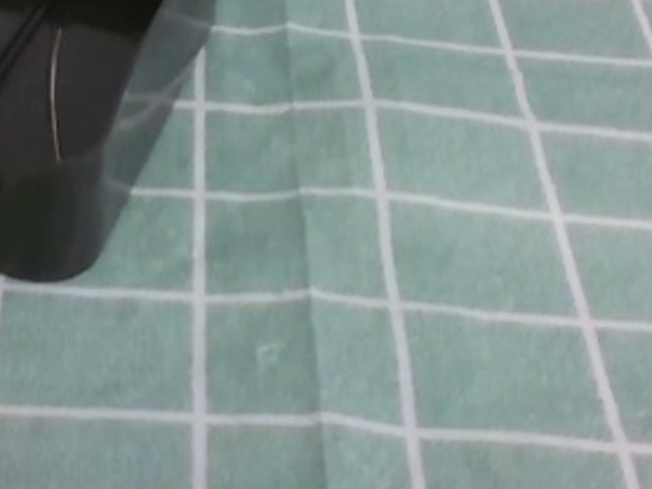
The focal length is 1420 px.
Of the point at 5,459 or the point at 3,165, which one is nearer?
the point at 5,459

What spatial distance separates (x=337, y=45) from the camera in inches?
17.59

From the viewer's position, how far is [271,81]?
428 mm

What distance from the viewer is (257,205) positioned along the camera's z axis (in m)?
0.384

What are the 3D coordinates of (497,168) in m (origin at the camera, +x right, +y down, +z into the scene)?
(0.049, -0.022, 0.413)

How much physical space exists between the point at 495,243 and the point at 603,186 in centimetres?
4.5

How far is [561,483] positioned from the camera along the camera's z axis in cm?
33.0

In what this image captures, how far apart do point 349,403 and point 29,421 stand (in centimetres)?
7.5

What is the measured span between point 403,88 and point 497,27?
5.2 centimetres

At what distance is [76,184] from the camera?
335 mm

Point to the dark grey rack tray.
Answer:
[128, 67]

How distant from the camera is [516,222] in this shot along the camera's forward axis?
0.397 meters

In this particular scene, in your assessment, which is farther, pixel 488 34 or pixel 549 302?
pixel 488 34

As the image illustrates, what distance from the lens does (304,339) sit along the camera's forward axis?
1.147ft

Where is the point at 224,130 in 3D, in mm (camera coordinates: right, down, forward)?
(-29, -33, 407)

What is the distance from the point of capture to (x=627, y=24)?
1.583 ft

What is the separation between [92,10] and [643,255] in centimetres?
18.1

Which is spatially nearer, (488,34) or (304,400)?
(304,400)
